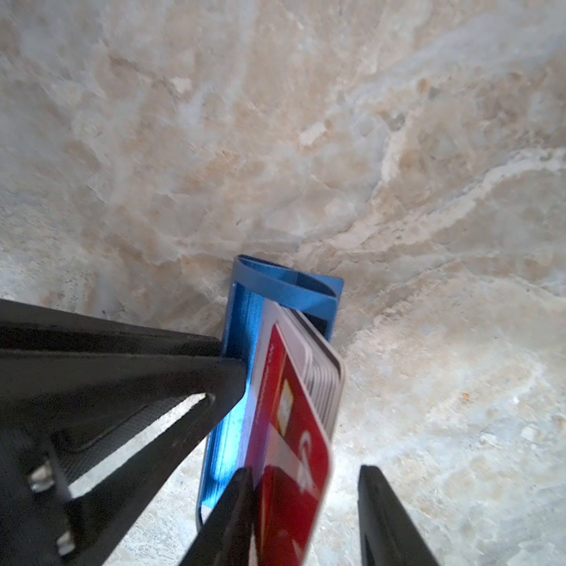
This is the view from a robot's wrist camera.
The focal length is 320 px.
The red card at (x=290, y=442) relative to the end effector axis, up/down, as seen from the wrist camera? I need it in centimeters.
Up by 2.3 cm
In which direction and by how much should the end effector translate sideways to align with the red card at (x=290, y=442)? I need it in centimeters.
Left by 0.3 cm
